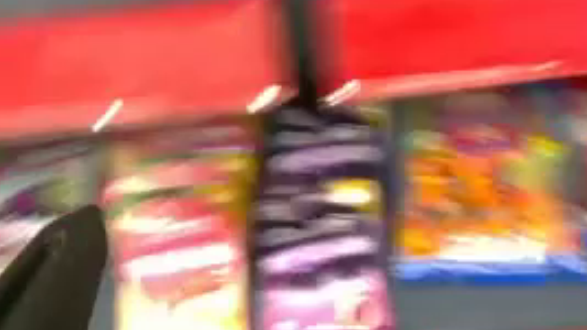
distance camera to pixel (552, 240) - 573 mm
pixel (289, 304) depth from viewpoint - 593 mm
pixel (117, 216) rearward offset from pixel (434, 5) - 400 mm
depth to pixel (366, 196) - 622 mm
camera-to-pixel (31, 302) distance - 99 mm
